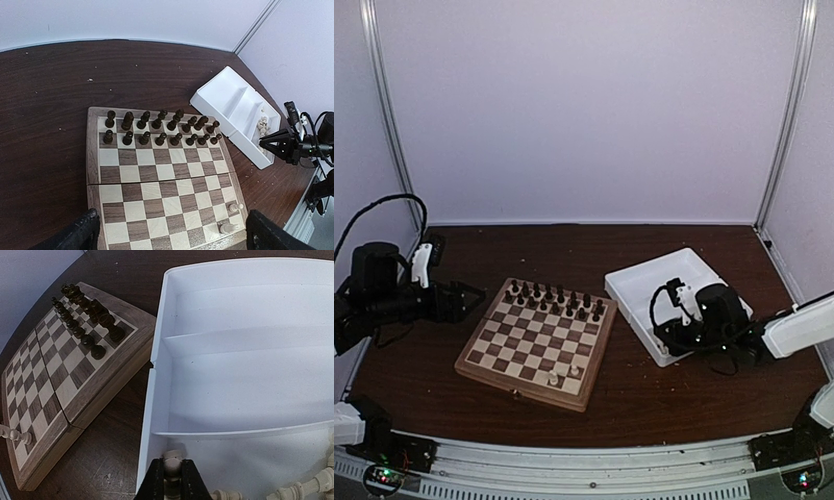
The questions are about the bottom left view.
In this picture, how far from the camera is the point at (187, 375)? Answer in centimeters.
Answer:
It's 16.4 centimeters away.
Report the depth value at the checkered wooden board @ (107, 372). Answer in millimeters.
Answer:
That's 167 millimeters.
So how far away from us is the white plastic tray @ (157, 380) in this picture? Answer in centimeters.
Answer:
Estimated at 13.1 centimeters.
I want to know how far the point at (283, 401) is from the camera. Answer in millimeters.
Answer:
125 millimeters from the camera.
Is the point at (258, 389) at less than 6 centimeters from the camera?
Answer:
no
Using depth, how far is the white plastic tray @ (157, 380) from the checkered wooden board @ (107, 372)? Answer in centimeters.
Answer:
Close to 6.4 centimeters.
